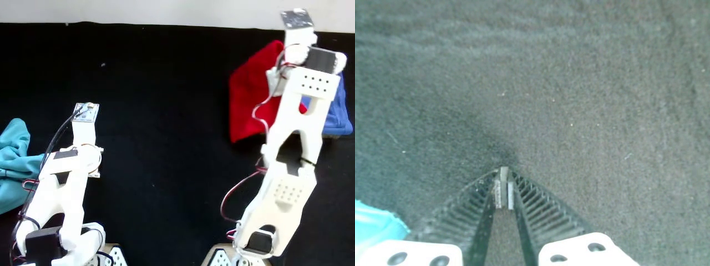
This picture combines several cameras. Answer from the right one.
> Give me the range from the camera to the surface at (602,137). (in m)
0.155 m
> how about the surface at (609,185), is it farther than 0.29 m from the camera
no
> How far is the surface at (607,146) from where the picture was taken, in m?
0.155 m
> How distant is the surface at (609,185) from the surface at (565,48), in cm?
8.8 cm
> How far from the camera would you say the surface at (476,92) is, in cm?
15.1 cm
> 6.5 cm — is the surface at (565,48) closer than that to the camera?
no
